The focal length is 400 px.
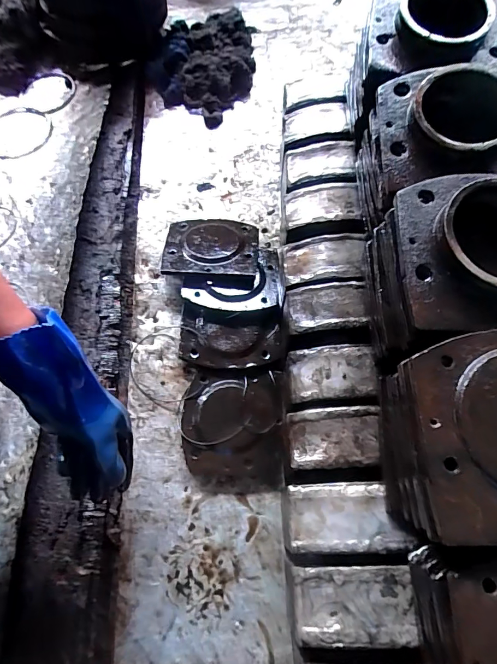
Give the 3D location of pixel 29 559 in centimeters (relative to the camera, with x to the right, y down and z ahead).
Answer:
(-27.4, 28.4, 49.6)

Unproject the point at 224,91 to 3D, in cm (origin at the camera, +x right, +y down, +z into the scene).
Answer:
(-5.6, -56.9, 94.1)

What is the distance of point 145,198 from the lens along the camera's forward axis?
762mm

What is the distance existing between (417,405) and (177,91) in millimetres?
943

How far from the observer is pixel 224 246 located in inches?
26.62

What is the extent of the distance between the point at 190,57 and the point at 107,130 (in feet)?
1.19

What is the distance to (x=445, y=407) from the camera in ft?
0.96

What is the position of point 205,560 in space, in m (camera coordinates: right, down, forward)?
(-0.056, 0.297, 0.517)

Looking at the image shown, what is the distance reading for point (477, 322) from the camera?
318mm

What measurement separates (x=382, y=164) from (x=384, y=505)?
1.127 feet

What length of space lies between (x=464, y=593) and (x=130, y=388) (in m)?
0.47

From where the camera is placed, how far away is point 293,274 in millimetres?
504

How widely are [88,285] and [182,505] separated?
1.258 feet

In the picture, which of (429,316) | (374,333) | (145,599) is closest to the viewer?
(429,316)

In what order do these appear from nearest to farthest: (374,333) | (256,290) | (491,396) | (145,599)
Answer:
(491,396), (374,333), (145,599), (256,290)

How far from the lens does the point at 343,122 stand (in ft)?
2.00

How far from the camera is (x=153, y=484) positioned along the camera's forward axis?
1.778 feet

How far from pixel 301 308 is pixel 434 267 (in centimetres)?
17.3

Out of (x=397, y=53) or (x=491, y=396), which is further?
(x=397, y=53)

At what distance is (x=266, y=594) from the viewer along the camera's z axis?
506 mm

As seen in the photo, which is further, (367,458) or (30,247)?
(30,247)

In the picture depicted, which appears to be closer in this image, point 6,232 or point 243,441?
point 243,441

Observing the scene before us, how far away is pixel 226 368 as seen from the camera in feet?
1.96
